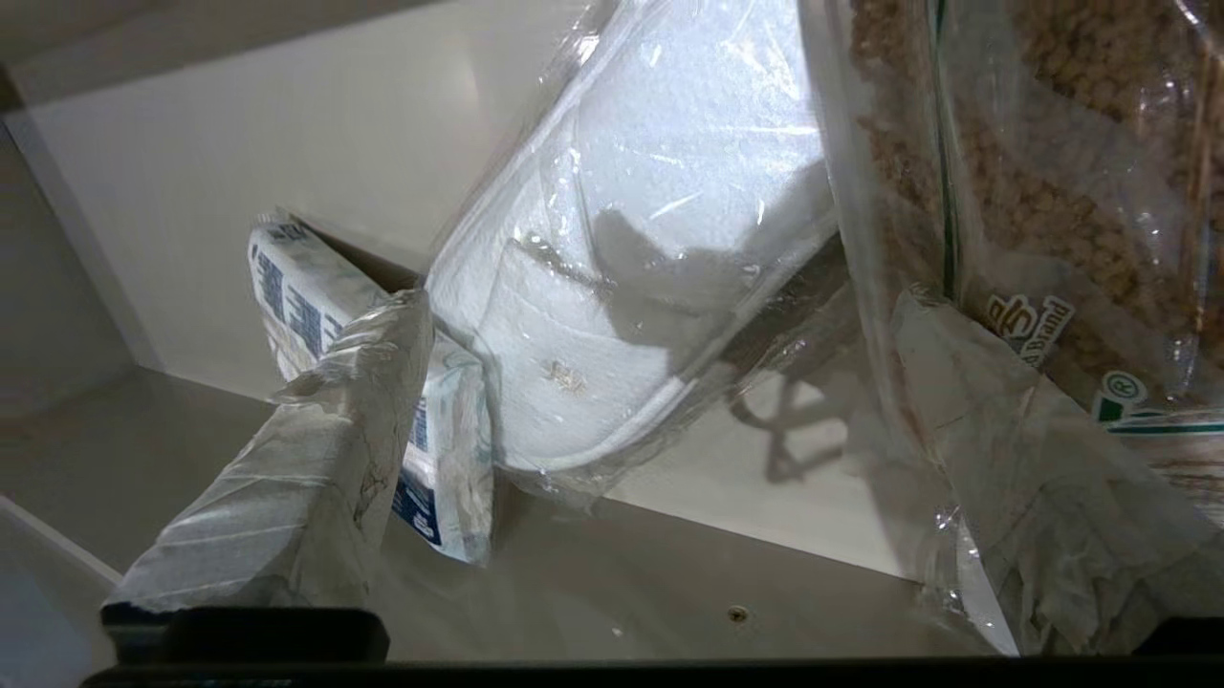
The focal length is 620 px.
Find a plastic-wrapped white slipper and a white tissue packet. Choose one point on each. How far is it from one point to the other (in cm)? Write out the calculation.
Plastic-wrapped white slipper: at (647, 218), depth: about 18.9 cm
White tissue packet: at (316, 292), depth: about 28.7 cm
Difference across the image: about 15.1 cm
Depth difference = 28.7 - 18.9 = 9.8 cm
Total distance = sqrt(difference across the image^2 + depth difference^2) = sqrt(15.1^2 + 9.8^2) = 18.0 cm
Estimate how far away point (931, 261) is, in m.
0.115
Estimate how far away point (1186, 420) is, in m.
0.091
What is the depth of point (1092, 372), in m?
0.092
